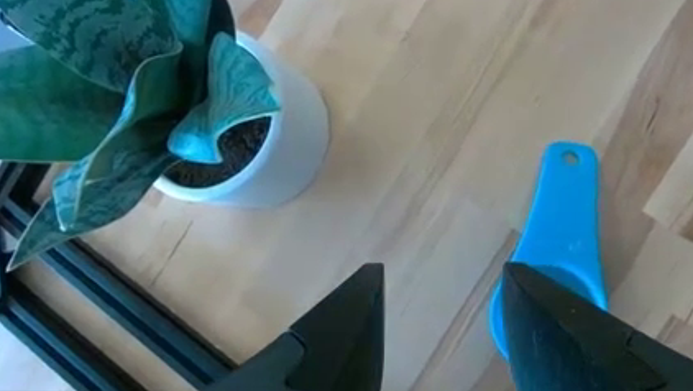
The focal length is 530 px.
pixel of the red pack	No red pack in view.
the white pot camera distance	297 mm.
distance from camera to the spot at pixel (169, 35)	237 mm.
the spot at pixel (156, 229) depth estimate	386 mm.
